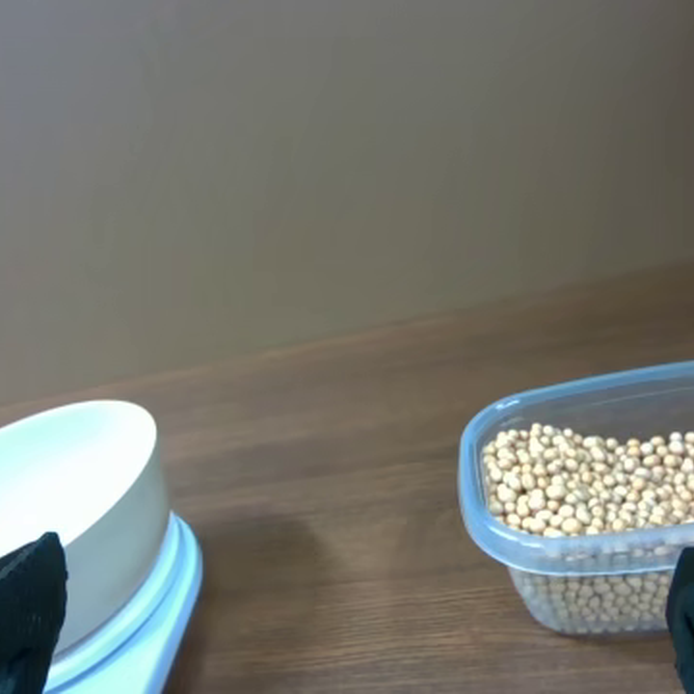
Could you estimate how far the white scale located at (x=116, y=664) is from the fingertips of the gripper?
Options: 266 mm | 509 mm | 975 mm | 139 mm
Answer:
266 mm
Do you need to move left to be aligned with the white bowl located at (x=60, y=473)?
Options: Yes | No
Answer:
Yes
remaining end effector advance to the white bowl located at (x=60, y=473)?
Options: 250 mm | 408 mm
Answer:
250 mm
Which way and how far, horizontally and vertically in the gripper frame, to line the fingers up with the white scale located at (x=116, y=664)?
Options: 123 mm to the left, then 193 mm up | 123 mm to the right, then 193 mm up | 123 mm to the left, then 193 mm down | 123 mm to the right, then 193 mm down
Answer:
123 mm to the left, then 193 mm down
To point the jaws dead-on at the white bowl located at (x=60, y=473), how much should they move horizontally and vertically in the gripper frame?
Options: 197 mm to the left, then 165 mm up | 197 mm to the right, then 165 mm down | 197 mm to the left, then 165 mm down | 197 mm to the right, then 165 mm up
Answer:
197 mm to the left, then 165 mm down
